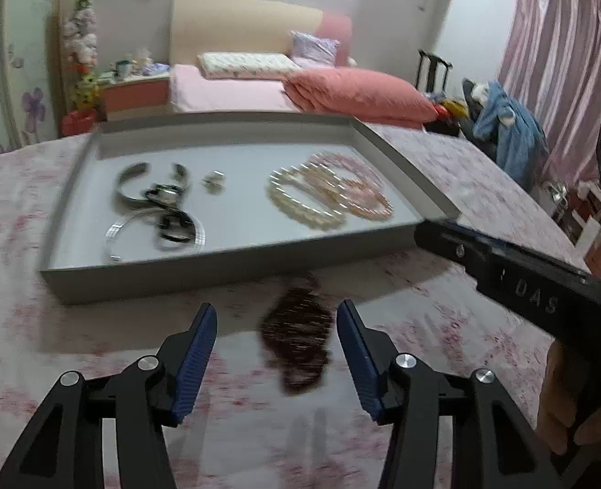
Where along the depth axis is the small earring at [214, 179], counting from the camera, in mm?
231 mm

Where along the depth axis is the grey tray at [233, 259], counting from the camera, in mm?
151 mm

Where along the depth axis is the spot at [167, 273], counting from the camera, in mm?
139 mm

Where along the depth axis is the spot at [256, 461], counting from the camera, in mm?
103 mm

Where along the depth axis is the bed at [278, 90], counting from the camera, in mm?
1461 mm

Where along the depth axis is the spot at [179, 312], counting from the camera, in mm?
150 mm

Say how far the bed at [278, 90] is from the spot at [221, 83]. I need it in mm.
344 mm

